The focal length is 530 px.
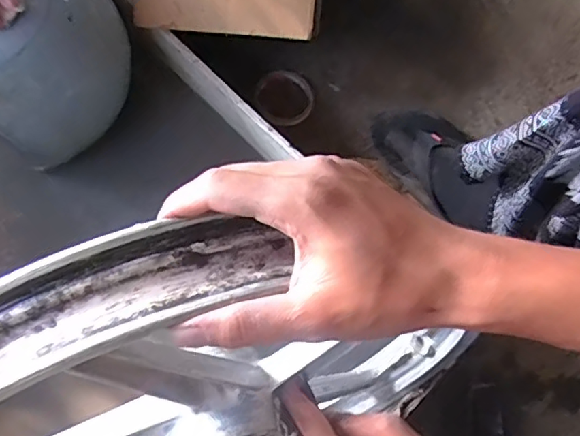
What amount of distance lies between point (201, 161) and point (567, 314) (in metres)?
0.558

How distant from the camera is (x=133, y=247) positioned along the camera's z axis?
0.803ft

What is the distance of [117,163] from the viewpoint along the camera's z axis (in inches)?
27.20

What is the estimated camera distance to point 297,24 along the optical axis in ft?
2.149

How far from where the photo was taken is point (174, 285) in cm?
24.6

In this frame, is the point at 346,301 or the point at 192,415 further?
the point at 192,415

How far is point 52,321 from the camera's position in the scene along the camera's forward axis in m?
0.243

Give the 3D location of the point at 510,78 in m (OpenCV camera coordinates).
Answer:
(0.325, -0.206, 0.775)

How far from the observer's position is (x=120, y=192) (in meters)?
0.686

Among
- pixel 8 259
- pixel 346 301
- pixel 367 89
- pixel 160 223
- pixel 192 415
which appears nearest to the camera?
pixel 346 301

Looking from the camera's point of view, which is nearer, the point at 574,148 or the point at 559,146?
the point at 574,148

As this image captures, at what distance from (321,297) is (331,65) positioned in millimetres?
611

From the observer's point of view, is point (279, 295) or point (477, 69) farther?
point (477, 69)

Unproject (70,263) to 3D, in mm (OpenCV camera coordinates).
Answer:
(-100, 21, 240)

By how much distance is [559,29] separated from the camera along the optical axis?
2.653 ft

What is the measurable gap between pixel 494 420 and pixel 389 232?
0.517m

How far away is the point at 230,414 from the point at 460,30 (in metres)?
0.659

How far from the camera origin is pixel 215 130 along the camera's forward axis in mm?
713

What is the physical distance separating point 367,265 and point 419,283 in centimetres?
2.3

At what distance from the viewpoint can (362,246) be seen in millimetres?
220

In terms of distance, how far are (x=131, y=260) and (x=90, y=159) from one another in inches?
19.07

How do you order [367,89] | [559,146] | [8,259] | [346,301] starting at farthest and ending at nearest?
[367,89]
[8,259]
[559,146]
[346,301]

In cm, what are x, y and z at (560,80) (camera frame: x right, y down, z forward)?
(40.1, -20.3, 78.1)
